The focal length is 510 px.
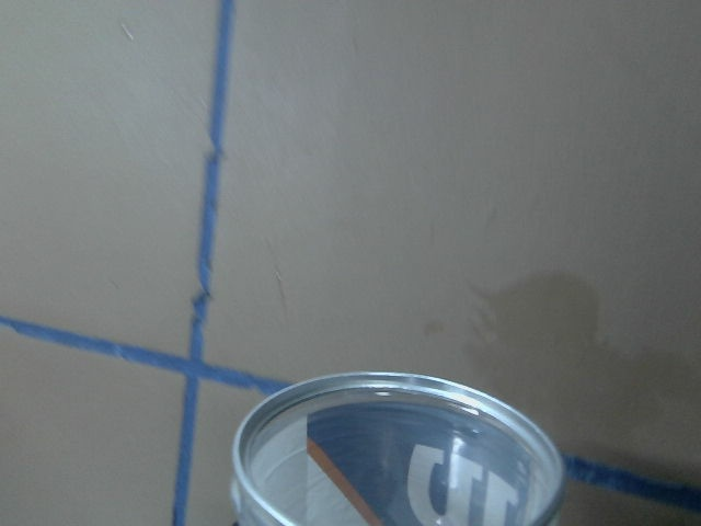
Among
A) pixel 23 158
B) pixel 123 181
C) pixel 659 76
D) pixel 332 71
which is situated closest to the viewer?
pixel 659 76

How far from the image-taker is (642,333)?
191 mm

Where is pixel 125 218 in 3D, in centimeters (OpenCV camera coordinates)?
(-12.2, -2.6, 27.5)

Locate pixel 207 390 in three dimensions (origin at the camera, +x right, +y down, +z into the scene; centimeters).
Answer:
(-7.5, 6.5, 26.5)

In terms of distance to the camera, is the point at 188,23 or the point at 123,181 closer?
the point at 188,23

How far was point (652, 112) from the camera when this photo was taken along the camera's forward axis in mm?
185

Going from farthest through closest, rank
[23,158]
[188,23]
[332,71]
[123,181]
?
[23,158], [123,181], [188,23], [332,71]

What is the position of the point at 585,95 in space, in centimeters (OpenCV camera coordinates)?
(8.9, -6.4, 19.3)

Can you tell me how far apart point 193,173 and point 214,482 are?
161 mm

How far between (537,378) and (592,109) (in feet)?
0.350

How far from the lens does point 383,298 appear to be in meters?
0.227

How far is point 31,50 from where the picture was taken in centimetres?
28.8

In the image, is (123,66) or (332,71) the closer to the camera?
(332,71)

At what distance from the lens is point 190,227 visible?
0.261m

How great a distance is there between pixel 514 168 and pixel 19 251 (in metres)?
0.286

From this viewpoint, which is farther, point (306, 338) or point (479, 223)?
point (306, 338)

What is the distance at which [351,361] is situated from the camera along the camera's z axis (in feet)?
0.770

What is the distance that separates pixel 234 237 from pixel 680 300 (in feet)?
0.629

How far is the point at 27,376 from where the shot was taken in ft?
1.023

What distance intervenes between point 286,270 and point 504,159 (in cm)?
11.0

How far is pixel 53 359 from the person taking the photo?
30.3 centimetres

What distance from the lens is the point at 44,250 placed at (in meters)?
0.298

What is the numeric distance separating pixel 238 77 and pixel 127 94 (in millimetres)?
68
